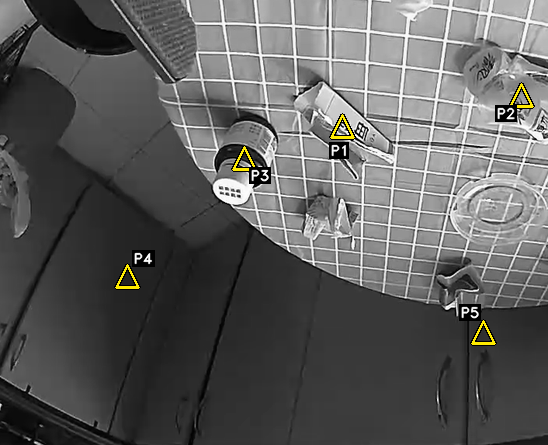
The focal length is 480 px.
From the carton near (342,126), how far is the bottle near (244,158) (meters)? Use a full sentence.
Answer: A string stretched from the carton near (342,126) to the bottle near (244,158) would measure 0.08 meters.
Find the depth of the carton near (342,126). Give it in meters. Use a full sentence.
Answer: The camera is separated from the carton near (342,126) by 0.35 meters.
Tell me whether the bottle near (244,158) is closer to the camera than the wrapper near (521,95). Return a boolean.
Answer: False
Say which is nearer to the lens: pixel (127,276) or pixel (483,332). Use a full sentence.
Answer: Comparing pixel (127,276) with pixel (483,332), the nearer to the camera is pixel (483,332).
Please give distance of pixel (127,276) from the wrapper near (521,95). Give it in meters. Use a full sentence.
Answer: The 3D distance between pixel (127,276) and the wrapper near (521,95) comes to 1.41 meters.
